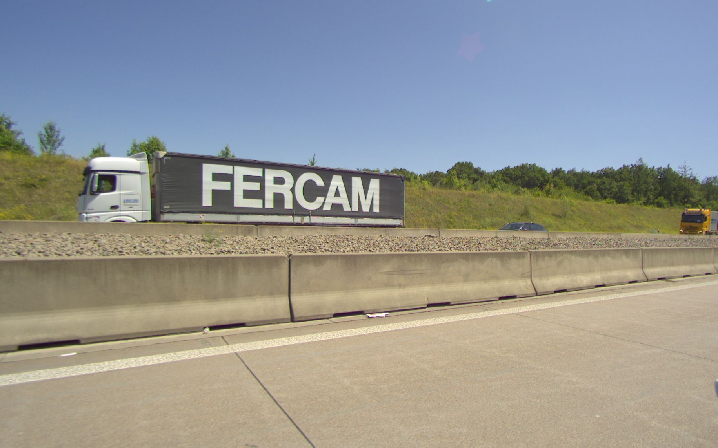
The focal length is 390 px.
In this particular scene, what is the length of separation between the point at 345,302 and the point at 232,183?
13.7m

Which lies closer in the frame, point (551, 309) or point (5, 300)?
point (5, 300)

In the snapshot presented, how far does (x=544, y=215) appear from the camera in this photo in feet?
165

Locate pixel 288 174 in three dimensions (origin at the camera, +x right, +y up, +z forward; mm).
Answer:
(-3683, 2493, 20052)

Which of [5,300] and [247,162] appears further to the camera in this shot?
[247,162]

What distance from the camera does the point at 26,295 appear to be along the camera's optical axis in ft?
15.1

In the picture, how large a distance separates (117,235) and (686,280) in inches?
614

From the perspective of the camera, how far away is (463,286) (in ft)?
26.4

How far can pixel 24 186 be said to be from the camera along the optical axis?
82.3ft

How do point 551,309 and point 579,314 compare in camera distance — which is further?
point 551,309

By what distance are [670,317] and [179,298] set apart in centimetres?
816

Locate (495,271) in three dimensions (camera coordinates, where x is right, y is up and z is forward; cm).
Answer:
(306, -102, 863)

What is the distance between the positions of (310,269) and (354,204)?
16.0 m

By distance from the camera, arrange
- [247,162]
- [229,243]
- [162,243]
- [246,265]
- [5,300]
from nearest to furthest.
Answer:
[5,300]
[246,265]
[162,243]
[229,243]
[247,162]

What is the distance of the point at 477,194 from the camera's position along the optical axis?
168ft

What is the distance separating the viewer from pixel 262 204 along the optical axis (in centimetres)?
1926

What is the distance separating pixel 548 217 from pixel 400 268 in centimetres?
4922

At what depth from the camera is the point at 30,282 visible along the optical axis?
4.62 meters

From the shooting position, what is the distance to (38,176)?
86.2ft

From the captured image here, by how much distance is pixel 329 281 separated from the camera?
258 inches

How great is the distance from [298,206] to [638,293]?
15073mm

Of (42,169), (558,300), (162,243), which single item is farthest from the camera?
(42,169)

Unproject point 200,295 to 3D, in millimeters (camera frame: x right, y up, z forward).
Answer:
(-2282, -993, 5537)
